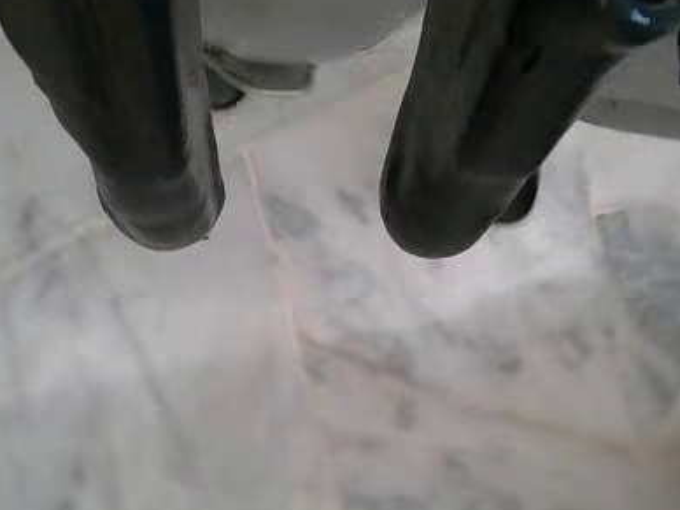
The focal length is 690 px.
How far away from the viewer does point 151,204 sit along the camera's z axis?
0.082 m

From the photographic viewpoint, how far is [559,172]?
67.5 cm

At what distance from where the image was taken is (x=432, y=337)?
660 millimetres

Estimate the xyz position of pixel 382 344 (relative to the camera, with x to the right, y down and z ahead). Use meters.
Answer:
(0.039, 0.083, 0.649)

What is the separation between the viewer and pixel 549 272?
2.235 feet

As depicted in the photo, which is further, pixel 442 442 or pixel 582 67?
pixel 442 442

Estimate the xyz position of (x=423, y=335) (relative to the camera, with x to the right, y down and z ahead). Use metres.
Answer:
(0.077, 0.076, 0.657)

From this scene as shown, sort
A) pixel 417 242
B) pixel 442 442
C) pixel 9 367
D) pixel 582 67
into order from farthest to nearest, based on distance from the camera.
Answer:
1. pixel 442 442
2. pixel 9 367
3. pixel 417 242
4. pixel 582 67

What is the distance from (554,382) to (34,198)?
515 millimetres

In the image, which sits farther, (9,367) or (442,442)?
(442,442)

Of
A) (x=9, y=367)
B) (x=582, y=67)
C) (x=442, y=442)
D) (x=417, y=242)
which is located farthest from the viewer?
(x=442, y=442)

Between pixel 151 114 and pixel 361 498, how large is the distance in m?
0.641

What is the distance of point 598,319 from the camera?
0.700 meters

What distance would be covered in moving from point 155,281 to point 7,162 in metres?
0.158

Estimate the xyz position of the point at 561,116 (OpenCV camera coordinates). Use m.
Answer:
(0.021, -0.013, 0.067)

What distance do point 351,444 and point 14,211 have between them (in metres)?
0.365

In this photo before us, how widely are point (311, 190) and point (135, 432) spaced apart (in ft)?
0.873

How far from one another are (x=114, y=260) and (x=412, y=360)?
0.939 feet

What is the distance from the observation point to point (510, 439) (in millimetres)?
689

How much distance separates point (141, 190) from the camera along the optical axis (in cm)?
7.7

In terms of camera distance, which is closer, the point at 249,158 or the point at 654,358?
the point at 249,158

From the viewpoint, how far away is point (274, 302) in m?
0.624

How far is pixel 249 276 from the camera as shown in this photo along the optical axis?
2.025ft
